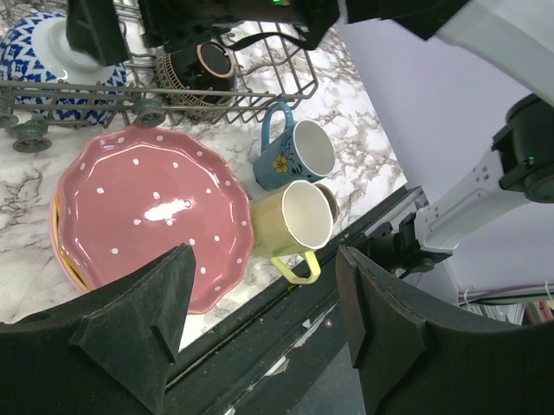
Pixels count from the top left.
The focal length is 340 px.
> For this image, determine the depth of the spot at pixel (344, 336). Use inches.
Roughly 21 inches.
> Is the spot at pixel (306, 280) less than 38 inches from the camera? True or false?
True.
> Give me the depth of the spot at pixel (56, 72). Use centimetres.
About 31 centimetres.
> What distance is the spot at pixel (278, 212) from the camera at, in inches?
Close to 15 inches.
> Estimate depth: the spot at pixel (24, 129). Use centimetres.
About 29 centimetres from the camera.
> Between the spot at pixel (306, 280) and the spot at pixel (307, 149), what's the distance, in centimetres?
Roughly 19 centimetres.
